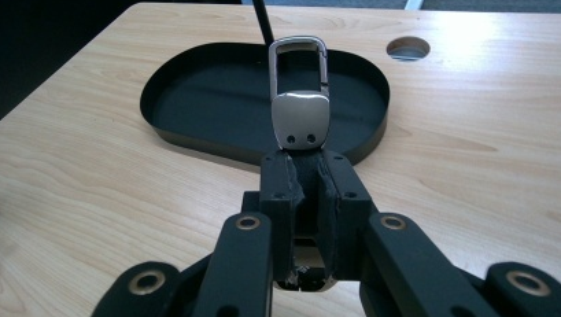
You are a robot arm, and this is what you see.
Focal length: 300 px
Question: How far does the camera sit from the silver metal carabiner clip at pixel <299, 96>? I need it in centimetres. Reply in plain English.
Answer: The distance from the camera to the silver metal carabiner clip at pixel <299, 96> is 11.8 cm.

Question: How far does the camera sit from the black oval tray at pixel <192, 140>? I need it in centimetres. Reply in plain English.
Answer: The distance from the camera to the black oval tray at pixel <192, 140> is 31.7 cm.

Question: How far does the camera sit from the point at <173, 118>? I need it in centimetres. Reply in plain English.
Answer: The distance from the camera to the point at <173, 118> is 37.3 cm.

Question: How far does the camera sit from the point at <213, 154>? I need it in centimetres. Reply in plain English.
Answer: The distance from the camera to the point at <213, 154> is 32.8 cm.

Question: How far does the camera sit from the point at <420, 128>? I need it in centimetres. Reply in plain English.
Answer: The distance from the camera to the point at <420, 128> is 29.4 cm.

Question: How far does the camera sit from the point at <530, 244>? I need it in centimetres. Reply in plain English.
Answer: The distance from the camera to the point at <530, 244> is 21.9 cm.

